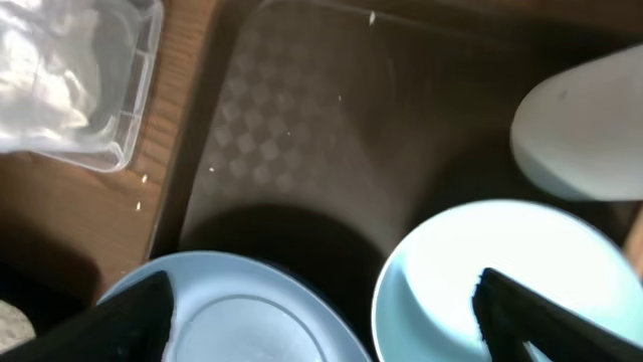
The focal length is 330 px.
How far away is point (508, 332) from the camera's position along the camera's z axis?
80 millimetres

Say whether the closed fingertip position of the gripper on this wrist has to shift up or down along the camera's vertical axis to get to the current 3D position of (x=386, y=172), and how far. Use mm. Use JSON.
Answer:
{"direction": "up", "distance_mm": 39}

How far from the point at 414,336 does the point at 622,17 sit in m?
0.218

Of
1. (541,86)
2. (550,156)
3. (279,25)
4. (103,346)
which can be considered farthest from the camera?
(279,25)

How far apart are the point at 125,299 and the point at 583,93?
0.183 meters

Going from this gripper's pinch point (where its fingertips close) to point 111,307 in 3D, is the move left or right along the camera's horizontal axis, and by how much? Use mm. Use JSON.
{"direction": "left", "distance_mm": 45}

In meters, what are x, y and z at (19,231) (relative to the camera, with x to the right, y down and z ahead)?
(-0.248, 0.043, 0.268)

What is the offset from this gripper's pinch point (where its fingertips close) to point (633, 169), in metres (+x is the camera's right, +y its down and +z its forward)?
(0.112, -0.038, 0.020)

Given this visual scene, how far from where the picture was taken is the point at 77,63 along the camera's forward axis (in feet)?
0.718

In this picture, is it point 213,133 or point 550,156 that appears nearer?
point 550,156

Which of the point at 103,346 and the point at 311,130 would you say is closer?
the point at 103,346

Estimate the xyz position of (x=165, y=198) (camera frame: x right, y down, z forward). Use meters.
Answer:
(-0.114, 0.014, 0.241)

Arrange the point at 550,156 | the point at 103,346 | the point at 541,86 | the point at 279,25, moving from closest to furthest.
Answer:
the point at 103,346 < the point at 550,156 < the point at 541,86 < the point at 279,25

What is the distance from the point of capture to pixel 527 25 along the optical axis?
0.628ft

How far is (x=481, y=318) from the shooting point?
9.0 cm

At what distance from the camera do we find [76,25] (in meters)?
0.217

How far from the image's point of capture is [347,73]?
0.213m

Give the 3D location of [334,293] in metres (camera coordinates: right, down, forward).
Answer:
(0.010, 0.075, 0.216)

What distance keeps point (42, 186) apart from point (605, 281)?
14.99 inches

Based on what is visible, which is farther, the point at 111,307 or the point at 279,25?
the point at 279,25

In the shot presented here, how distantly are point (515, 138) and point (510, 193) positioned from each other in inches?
1.32

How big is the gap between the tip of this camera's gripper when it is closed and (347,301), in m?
0.130

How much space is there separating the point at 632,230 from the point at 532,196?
0.052 metres

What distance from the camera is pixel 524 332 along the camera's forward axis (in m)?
0.073

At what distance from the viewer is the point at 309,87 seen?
0.714 feet

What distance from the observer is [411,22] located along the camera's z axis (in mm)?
205

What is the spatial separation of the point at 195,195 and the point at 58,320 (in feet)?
0.472
